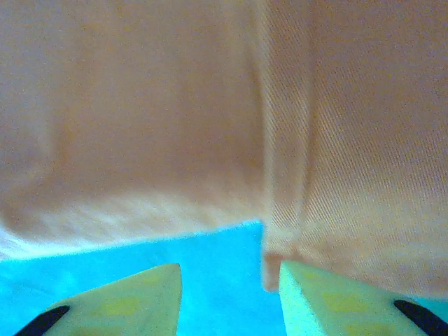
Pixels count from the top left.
Is the cloth near (x=280, y=140) found on the right side of the jaws from the camera's view?
yes

In gripper-forward terms, how far away is the cloth near (x=280, y=140) from the tips in millimetres? Leave out the unit.
71

How far is the cloth near (x=280, y=140) from the tool's pointing line, up or down, in the wrist camera image in millimetres?
24 up

